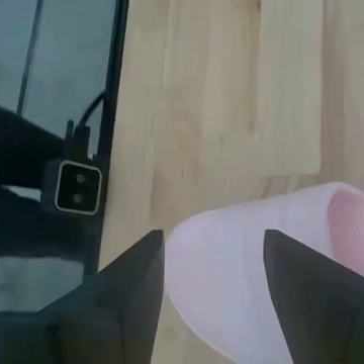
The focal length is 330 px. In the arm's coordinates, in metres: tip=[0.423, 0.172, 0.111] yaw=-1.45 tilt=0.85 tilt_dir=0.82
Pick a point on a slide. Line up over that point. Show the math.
Slide: at (221, 265)
Spot straight below the gripper: (317, 253)
Offset right in the picture ≈ -0.045 m
Offset up in the picture ≈ -0.007 m
Picture right, in the arm's axes = (cos(yaw), sin(yaw)) = (cos(-1.45), sin(-1.45)) = (0.121, -0.993)
Picture up, in the arm's axes = (-sin(yaw), cos(yaw)) = (0.993, 0.121)
Move = offset right · picture right + offset up · picture up = -0.045 · (0.121, -0.993) + (-0.007) · (0.993, 0.121) = (-0.012, 0.044) m
Target = tip + move = (0.423, 0.172) + (-0.012, 0.044) = (0.411, 0.216) m
Distance to move = √((-0.012)² + 0.044²) = 0.046 m
Lined up before moving (within 0.02 m)? 0.046 ≥ 0.02, so no
